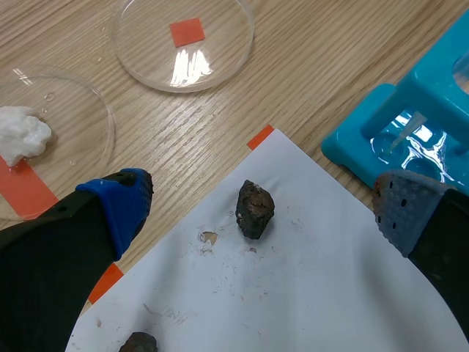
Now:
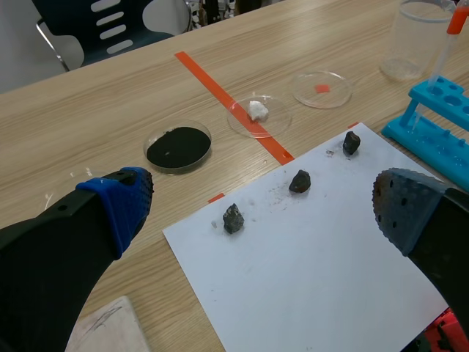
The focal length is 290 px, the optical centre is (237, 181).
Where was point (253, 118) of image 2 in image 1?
[10, 162]
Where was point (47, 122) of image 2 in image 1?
out of view
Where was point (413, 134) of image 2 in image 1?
[393, 159]
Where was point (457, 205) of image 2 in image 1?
on the gripper
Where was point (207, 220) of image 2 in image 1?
out of view
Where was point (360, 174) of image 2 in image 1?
[281, 295]
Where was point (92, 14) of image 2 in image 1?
out of view
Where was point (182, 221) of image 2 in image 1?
out of view
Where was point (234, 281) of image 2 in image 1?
out of view
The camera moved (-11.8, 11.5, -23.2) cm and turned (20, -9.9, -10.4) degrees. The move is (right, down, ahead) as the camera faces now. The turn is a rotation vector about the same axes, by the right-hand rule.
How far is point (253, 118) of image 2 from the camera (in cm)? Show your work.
Same point in image 1: (10, 162)
Lens distortion: small
Corrected for the turn = (10, 162) rotated by (-20, 9.9, 10.4) degrees = (77, 228)
Disparity in x = 77 − 253 = -176 px
Pixels from centre = 77 − 237 = -160 px
Depth = (focal length × move right − pixels from centre × move ahead) / disparity = (290 × (-11.8) − (-160) × (-23.2)) / (-176) = (-3422 − 3712) / (-176) = -7134 / (-176) = 40.5 cm
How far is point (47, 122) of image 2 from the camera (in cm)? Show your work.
Same point in image 1: out of view, so can't triangulate
Estimated depth ≈ 42.8 cm
